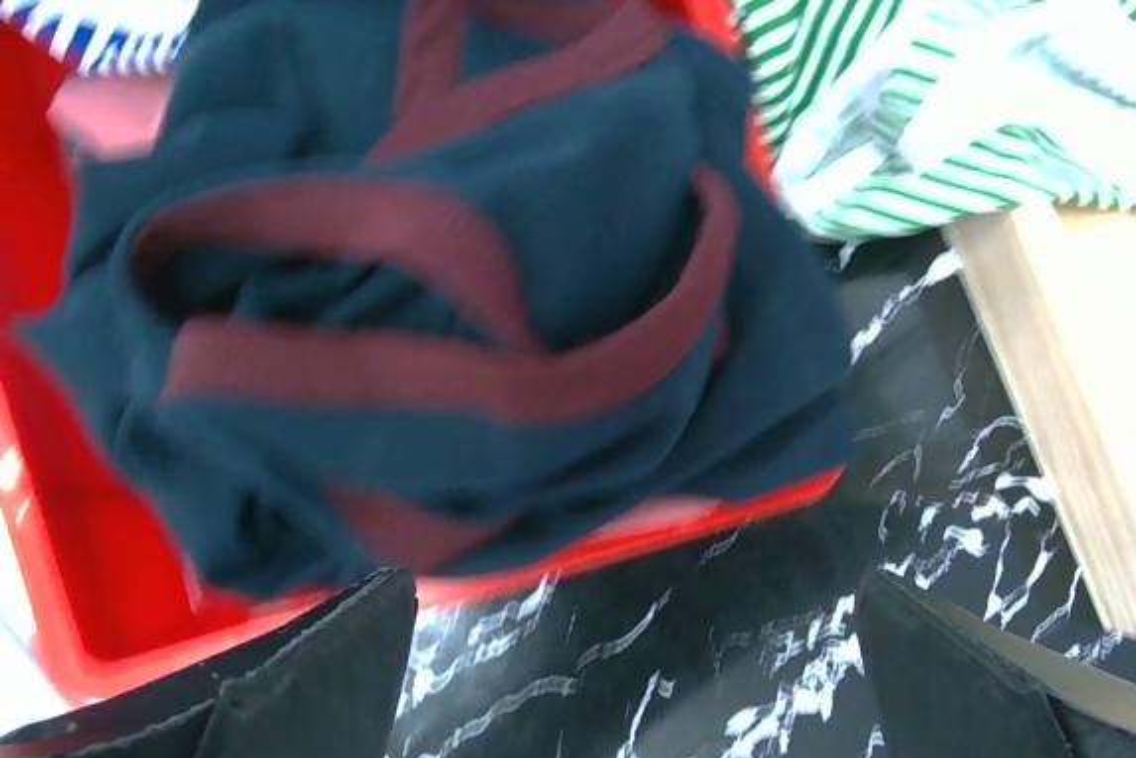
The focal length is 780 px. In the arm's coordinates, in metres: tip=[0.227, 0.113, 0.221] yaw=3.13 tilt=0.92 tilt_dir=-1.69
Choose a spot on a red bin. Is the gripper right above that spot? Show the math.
Red bin: pixel (80, 536)
Where the gripper would land: (586, 556)
Gap right in the picture ≈ -0.179 m
Gap up in the picture ≈ 0.007 m
Picture right, in the arm's axes = (cos(yaw), sin(yaw)) = (cos(3.13), sin(3.13)) = (-1.000, 0.012)
Picture up, in the arm's axes = (-sin(yaw), cos(yaw)) = (-0.012, -1.000)
Move = gap right × picture right + gap up × picture up = -0.179 × (-1.000, 0.012) + 0.007 × (-0.012, -1.000) = (0.179, -0.009) m
New position = tip + move = (0.227, 0.113) + (0.179, -0.009) = (0.406, 0.104) m
Distance to move = √(0.179² + (-0.009)²) = 0.179 m
Lined up (within 0.02 m)? 0.179 ≥ 0.02, so no
